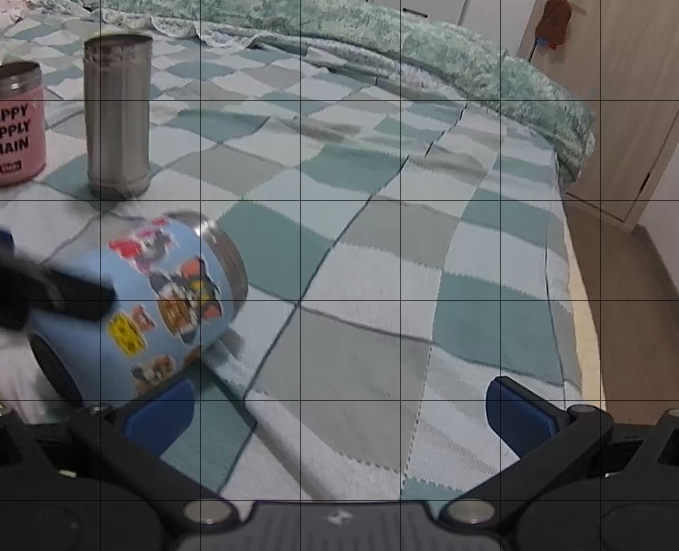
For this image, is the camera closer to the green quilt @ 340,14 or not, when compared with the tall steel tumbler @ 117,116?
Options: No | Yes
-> No
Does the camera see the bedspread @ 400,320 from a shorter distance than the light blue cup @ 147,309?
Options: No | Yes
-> No
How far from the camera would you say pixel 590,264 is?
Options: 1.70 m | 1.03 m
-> 1.70 m
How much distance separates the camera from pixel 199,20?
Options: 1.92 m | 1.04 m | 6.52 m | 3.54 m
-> 1.04 m
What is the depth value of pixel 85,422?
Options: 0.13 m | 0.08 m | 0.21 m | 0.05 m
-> 0.08 m
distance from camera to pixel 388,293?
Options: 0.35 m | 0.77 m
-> 0.35 m
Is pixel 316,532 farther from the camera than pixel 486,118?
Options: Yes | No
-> No
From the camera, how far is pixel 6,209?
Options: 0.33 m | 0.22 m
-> 0.33 m
